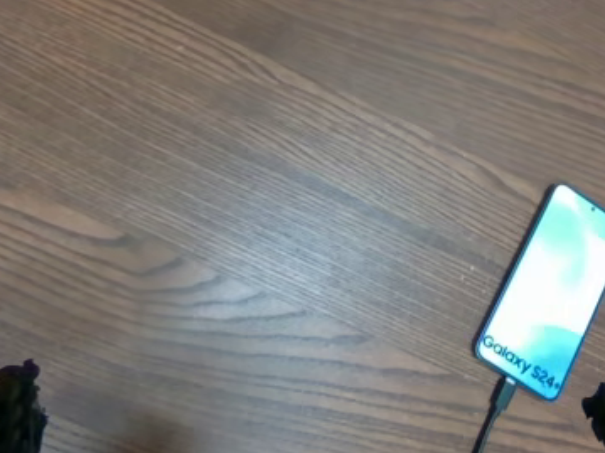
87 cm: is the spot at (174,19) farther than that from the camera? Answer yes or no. no
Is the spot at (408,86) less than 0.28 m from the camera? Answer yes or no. no
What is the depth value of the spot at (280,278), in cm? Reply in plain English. In this image, the depth of the spot at (280,278) is roughly 38.9 cm.
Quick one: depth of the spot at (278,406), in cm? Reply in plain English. The distance between the lens and the spot at (278,406) is 37.9 cm.
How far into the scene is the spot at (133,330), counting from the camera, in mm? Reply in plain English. The range from the camera to the spot at (133,330) is 366 mm.
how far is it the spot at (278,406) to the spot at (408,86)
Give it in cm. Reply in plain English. Measured point to point, the spot at (278,406) and the spot at (408,86) are 25.9 cm apart.
